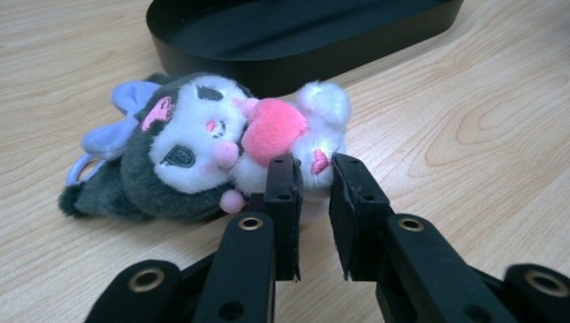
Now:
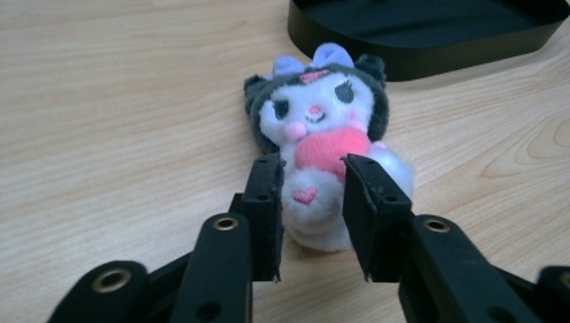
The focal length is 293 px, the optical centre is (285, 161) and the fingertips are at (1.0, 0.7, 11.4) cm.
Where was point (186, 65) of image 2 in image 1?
[24, 120]
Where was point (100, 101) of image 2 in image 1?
out of view
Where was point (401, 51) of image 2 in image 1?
[272, 63]
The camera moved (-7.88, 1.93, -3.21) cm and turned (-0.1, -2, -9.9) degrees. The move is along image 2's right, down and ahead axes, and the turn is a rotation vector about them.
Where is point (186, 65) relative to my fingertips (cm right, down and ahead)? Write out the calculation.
Match in image 1: (24, 120)
Lens distortion: small
With the camera's turn undone = (24, 120) rotated by (0.1, 2, 9.9) degrees = (52, 79)
Parallax in x = 52 − 186 = -134 px
Pixels from centre = 52 − 285 = -233 px
Depth = (focal length × move right − pixels from centre × move ahead) / parallax = (293 × (-7.88) − (-233) × (-3.21)) / (-134) = (-2308.84 − 747.93) / (-134) = -3056.77 / (-134) = 22.8 cm
Right of the camera ≈ -7.8 cm
Down from the camera ≈ -7.6 cm
Offset = (right, down, depth) − fingertips = (-7.8, -7.6, 22.8) − (1.0, 0.7, 11.4) = (-8.8, -8.3, 11.4) cm
Between the fingers? no
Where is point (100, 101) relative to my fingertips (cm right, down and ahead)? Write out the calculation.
Match in image 1: out of view, so can't triangulate
Estimated depth ≈ 19.4 cm
Right of the camera ≈ -12.4 cm
Down from the camera ≈ -4.0 cm
Offset = (right, down, depth) − fingertips = (-12.4, -4.0, 19.4) − (1.0, 0.7, 11.4) = (-13.4, -4.7, 8.0) cm
Between the fingers? no
